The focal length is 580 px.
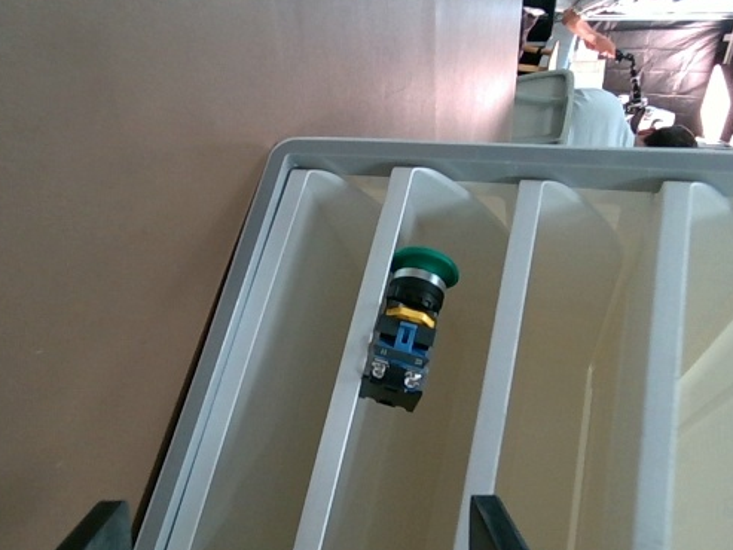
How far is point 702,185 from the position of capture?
0.908 ft

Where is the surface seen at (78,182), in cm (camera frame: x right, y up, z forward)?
(-10.8, 3.5, 21.1)

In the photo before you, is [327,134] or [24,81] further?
[327,134]

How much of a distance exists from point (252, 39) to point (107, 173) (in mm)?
127

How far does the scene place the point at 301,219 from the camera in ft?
1.071

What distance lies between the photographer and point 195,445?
0.911ft

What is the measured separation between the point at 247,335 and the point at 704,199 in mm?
232

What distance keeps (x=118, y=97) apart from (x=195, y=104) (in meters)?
0.050

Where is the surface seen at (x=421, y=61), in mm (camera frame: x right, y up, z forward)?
(58, 226, 620)

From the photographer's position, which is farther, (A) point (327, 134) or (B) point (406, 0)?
(B) point (406, 0)

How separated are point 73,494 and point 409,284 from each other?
0.176 m

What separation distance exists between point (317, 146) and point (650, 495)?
237 mm

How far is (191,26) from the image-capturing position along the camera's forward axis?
0.260 metres

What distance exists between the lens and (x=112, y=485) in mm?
249

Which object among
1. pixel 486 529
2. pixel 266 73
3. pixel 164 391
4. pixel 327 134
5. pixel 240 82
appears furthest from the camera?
pixel 327 134

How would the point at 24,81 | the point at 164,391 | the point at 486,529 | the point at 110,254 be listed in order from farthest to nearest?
the point at 164,391 > the point at 110,254 > the point at 24,81 > the point at 486,529

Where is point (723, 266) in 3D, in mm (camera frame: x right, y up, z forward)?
(174, 4, 288)

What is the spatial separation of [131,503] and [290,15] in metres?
0.282

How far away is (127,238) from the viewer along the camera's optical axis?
240 mm

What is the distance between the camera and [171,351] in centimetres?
27.9

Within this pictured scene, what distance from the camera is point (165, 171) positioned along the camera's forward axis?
257mm

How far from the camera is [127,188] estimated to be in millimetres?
235

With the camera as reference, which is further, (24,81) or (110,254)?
(110,254)
